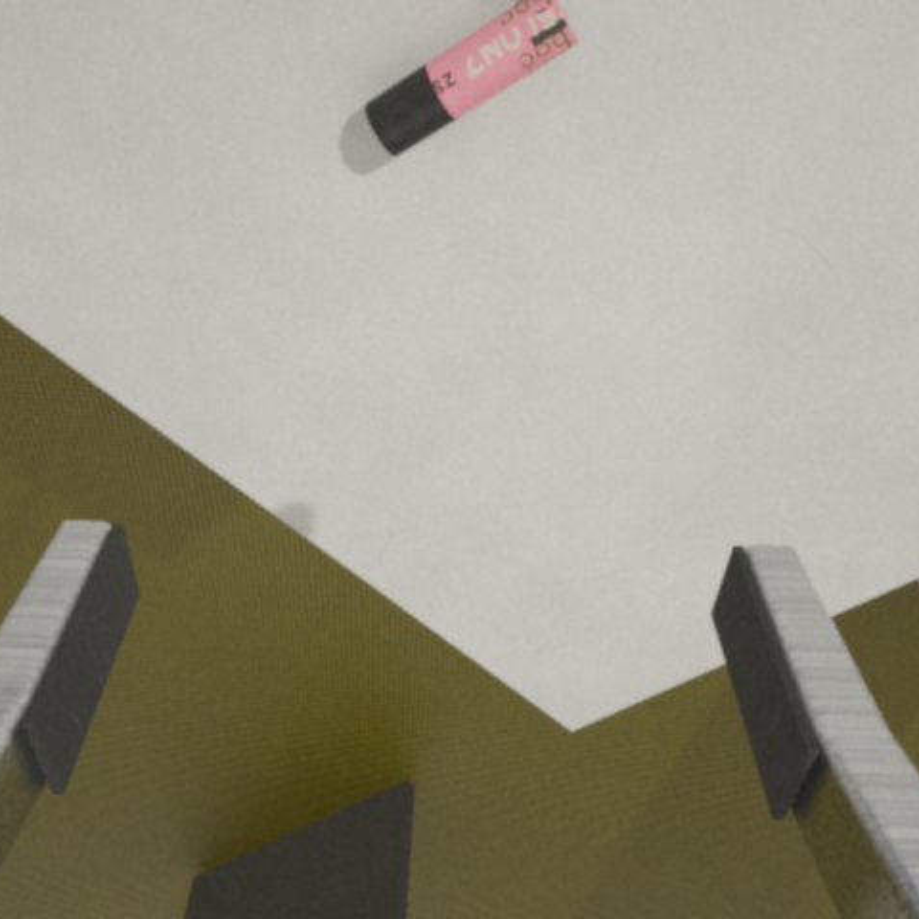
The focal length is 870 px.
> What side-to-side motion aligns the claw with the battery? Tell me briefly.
Approximately 0.7 centimetres right.
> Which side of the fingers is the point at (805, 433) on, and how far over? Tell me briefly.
Something like 11.6 centimetres right.
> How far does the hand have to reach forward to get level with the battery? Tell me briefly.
11.8 centimetres forward.
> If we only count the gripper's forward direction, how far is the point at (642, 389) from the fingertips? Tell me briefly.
The point at (642, 389): 13.4 centimetres.
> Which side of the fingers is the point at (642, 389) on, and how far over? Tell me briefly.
Roughly 6.2 centimetres right.
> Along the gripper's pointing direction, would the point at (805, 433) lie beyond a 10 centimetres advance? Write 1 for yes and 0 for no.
1
